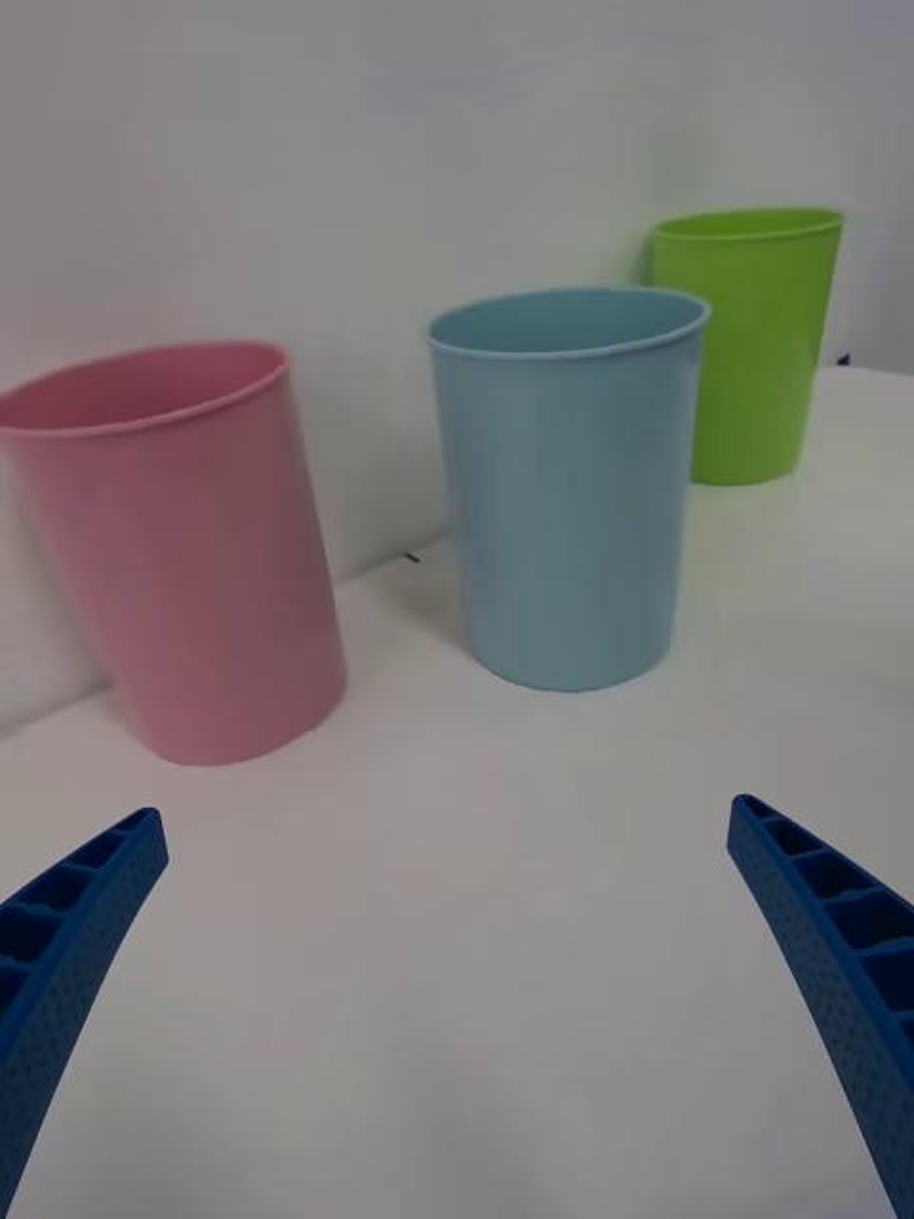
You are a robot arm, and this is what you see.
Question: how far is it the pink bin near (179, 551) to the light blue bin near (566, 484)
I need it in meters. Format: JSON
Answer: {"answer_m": 0.213}

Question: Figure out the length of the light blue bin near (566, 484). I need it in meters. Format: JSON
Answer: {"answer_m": 0.268}

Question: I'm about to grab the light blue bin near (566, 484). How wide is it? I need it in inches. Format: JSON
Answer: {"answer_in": 5.8}

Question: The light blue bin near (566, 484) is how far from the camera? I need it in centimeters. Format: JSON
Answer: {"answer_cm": 41.5}

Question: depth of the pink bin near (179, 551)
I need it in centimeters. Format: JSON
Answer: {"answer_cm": 39.9}

